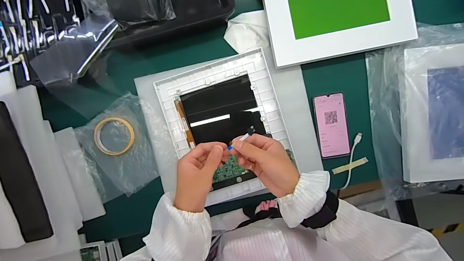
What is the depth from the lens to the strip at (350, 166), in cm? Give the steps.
Opposite edges: (333, 173), (368, 159)
Actual span across the line of sight ~ 8.9 cm
Span in the image = sqrt((368 - 333)**2 + (173 - 159)**2) = 38 px
Focal length ~ 220 px
Distance = focal length * actual span / span in the image = 220 * 8.9 / 38 = 51.5 cm
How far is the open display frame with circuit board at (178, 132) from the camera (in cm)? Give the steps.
Opposite edges: (207, 64), (247, 194)
Actual span across the line of sight ~ 31.2 cm
Span in the image = sqrt((247 - 207)**2 + (194 - 64)**2) = 136 px
Distance = focal length * actual span / span in the image = 220 * 31.2 / 136 = 50.5 cm
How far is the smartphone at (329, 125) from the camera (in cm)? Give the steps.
Opposite edges: (328, 94), (337, 156)
Actual span across the line of sight ~ 14.6 cm
Span in the image = sqrt((337 - 328)**2 + (156 - 94)**2) = 63 px
Distance = focal length * actual span / span in the image = 220 * 14.6 / 63 = 51.0 cm
